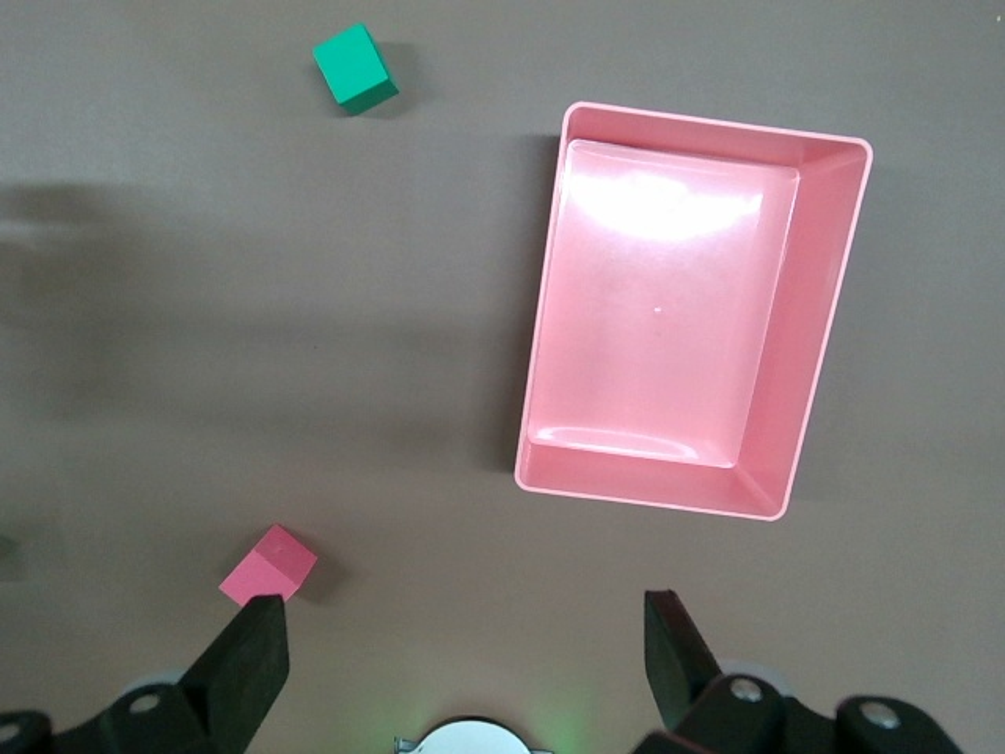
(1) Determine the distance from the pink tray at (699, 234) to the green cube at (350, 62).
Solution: ~13.7 inches
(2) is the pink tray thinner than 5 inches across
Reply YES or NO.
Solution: NO
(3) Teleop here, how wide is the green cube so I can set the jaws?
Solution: ~2.0 inches
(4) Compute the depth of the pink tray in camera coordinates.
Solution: ~22.8 inches
